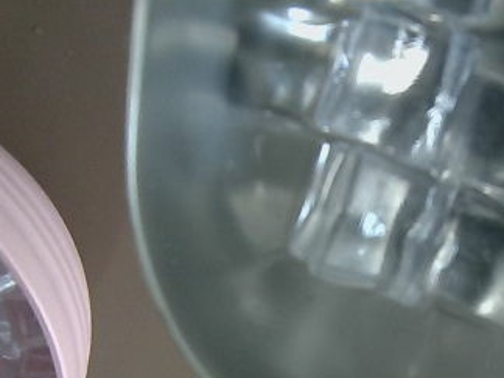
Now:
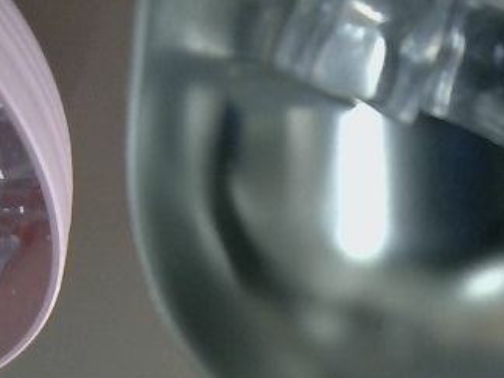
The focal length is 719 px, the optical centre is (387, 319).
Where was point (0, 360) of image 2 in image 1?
out of view
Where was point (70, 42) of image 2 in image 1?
[103, 229]
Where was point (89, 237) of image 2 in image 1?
out of view
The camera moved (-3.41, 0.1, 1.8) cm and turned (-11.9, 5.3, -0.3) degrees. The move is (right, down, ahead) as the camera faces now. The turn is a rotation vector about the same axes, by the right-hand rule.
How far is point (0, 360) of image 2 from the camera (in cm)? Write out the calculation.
Same point in image 1: out of view, so can't triangulate
Depth ≈ 26.5 cm
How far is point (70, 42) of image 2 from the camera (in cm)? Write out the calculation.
Same point in image 1: (103, 229)
Lens distortion: small
With the camera's turn undone = (103, 229) rotated by (11.9, -5.3, 0.3) degrees = (7, 61)
Disparity in x = 7 - 70 = -63 px
Pixels from centre = 7 - 387 = -380 px
Depth = (focal length × move right - pixels from centre × move ahead) / disparity = (719 × (-3.41) - (-380) × 1.8) / (-63) = (-2451.79 - (-684)) / (-63) = -1767.79 / (-63) = 28.1 cm
